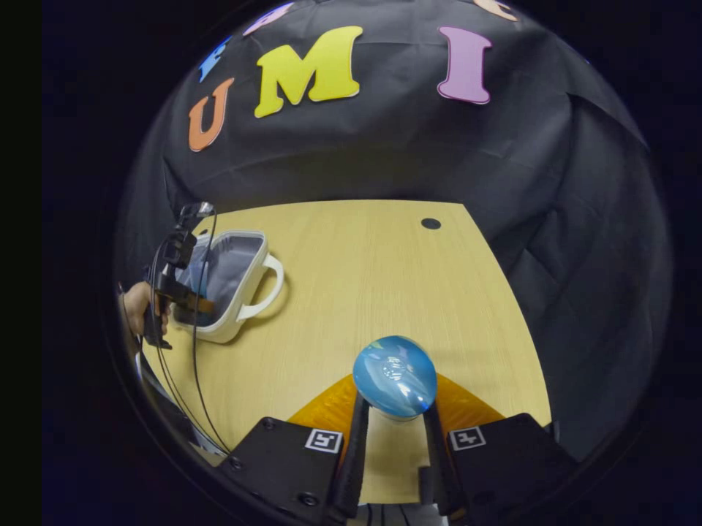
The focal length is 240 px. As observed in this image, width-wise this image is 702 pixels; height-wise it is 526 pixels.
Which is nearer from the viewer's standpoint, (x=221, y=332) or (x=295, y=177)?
(x=221, y=332)

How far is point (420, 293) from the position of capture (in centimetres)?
45.9

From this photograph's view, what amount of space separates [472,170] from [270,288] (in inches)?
27.88

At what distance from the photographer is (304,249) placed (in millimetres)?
588

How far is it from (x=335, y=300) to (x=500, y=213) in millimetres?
724

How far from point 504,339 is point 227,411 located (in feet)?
1.747

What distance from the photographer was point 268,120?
0.596 metres

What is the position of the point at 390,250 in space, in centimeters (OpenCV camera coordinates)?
(9.5, -3.6, 56.8)

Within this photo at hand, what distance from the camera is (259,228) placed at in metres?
0.684

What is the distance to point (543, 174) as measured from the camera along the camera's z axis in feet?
2.004

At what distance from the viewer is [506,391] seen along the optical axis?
0.283 meters

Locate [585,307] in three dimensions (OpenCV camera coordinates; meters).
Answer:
(0.863, 0.164, 0.560)

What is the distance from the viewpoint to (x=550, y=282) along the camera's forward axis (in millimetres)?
740

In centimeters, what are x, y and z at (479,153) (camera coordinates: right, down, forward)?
(38.3, -41.3, 61.3)

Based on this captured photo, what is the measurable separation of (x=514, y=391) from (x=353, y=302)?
355 mm

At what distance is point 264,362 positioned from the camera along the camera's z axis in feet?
1.207

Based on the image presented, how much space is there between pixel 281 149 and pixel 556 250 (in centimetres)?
107.9

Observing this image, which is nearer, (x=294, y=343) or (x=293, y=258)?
(x=294, y=343)

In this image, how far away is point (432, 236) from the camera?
1.979 ft

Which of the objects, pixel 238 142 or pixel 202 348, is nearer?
pixel 202 348

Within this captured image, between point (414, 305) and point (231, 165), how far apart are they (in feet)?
2.468
